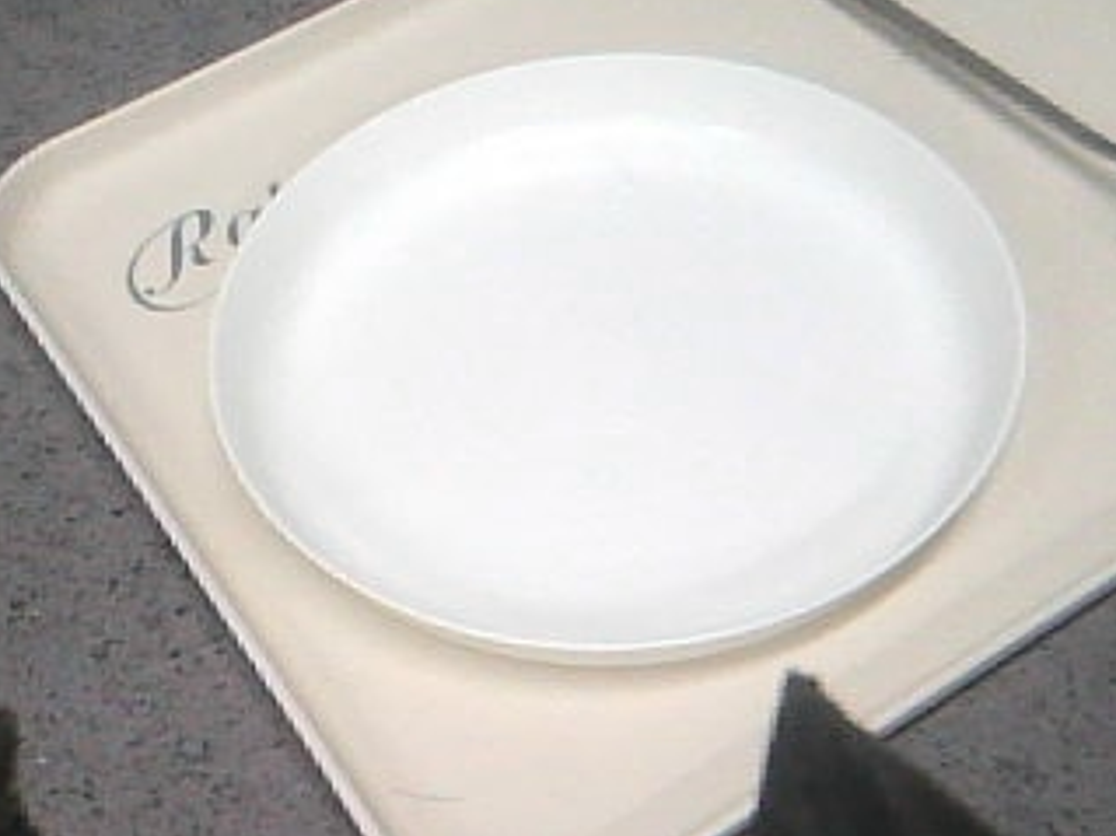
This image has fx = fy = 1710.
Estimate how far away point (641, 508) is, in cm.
37.7
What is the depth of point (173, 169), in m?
0.472
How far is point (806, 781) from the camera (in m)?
0.108
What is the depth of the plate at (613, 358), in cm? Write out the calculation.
True size: about 18.2 cm
Opposite edges: (211, 356), (1023, 356)
Size in the image = 1023 - 211 = 812 px
Distance from the camera = focal length * true size / size in the image = 1710 * 18.2 / 812 = 38.3 cm
